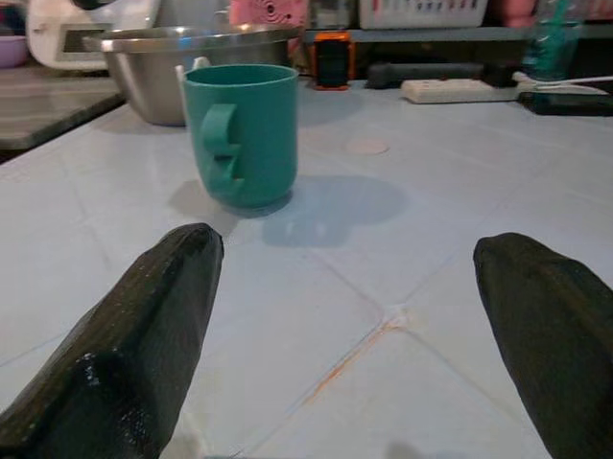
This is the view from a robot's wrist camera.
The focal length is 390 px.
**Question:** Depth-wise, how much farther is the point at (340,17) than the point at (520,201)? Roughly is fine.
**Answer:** 41 centimeters.

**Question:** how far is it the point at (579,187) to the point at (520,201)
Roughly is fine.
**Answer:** 6 centimeters.

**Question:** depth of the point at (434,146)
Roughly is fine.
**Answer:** 42 centimeters.

